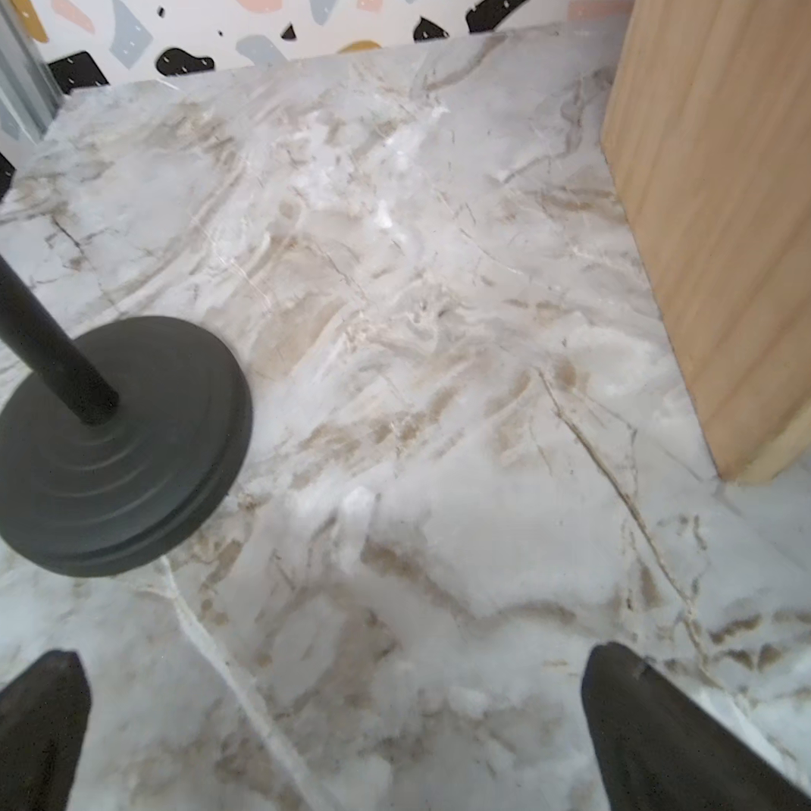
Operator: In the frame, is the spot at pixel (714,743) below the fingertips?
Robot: yes
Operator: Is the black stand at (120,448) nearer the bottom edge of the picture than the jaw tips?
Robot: no
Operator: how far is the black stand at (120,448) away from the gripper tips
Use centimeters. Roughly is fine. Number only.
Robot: 14
